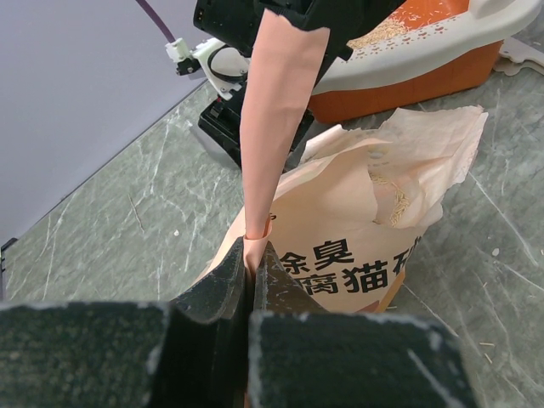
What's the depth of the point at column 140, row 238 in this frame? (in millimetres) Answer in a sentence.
The z-distance from the camera to the point at column 140, row 238 is 519 millimetres.

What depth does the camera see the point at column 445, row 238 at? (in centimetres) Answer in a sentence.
The point at column 445, row 238 has a depth from the camera of 34.0 centimetres.

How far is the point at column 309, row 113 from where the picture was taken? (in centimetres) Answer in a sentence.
Seen from the camera, the point at column 309, row 113 lies at a depth of 39.1 centimetres.

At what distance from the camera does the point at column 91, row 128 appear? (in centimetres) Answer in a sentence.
The camera sees the point at column 91, row 128 at a depth of 63.7 centimetres.

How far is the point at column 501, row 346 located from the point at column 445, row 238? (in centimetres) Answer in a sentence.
The vector from the point at column 501, row 346 to the point at column 445, row 238 has a length of 10.6 centimetres.

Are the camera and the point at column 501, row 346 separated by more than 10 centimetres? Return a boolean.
true

